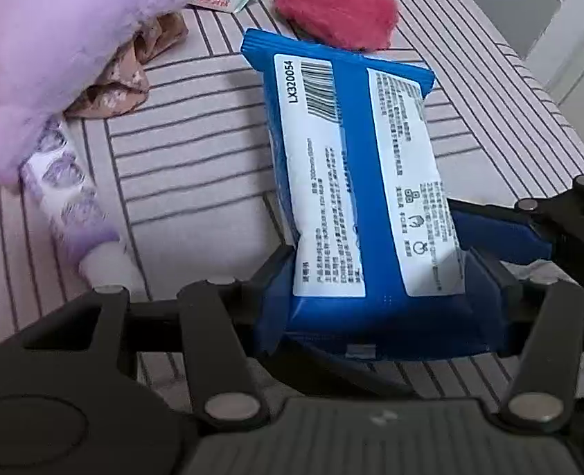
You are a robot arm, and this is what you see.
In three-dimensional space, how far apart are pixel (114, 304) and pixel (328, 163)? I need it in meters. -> 0.09
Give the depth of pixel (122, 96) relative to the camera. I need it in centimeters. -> 21
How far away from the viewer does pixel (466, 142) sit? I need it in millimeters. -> 260
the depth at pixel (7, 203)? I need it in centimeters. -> 18
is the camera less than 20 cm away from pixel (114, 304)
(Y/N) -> Y
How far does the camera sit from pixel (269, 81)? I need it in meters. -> 0.18
